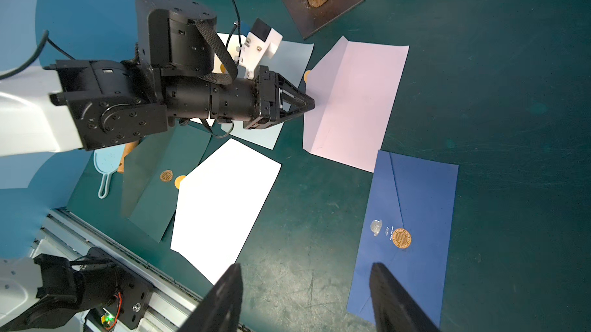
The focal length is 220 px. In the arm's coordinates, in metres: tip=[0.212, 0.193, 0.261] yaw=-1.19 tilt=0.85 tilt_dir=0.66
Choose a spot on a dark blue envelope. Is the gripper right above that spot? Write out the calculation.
Dark blue envelope: pixel (415, 215)
Where the gripper would land: (355, 251)
Gap right in the picture ≈ 0.087 m
Gap up in the picture ≈ 0.046 m
Picture right, in the arm's axes = (cos(yaw), sin(yaw)) = (cos(-1.19), sin(-1.19)) = (0.372, -0.928)
Picture up, in the arm's axes = (-sin(yaw), cos(yaw)) = (0.928, 0.372)
Move = gap right · picture right + gap up · picture up = 0.087 · (0.372, -0.928) + 0.046 · (0.928, 0.372) = (0.075, -0.064) m
New position = tip + move = (0.212, 0.193) + (0.075, -0.064) = (0.287, 0.129) m
Length of the move = √(0.075² + (-0.064)²) = 0.099 m
Lined up (within 0.02 m)? 0.099 ≥ 0.02, so no
